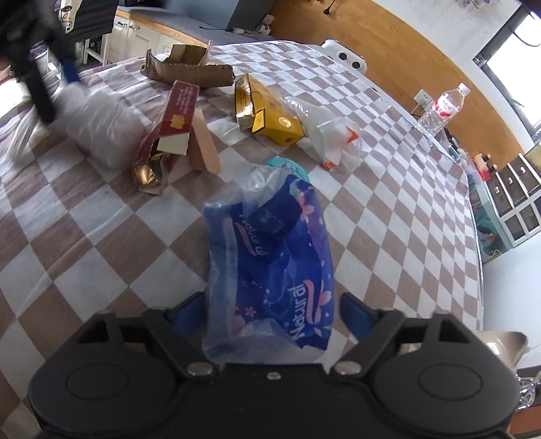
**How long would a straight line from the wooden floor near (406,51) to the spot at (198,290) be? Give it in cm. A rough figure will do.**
The distance separating the wooden floor near (406,51) and the spot at (198,290) is roughly 150 cm.

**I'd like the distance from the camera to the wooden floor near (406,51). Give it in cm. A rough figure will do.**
In camera coordinates, the wooden floor near (406,51) has a depth of 95 cm.

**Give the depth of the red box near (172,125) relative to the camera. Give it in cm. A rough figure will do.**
The depth of the red box near (172,125) is 15 cm.

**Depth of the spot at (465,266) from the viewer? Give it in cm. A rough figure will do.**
As far as I can tell, the spot at (465,266) is 35 cm from the camera.

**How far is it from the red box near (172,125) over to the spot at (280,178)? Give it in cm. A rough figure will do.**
The direct distance between the red box near (172,125) and the spot at (280,178) works out to 9 cm.

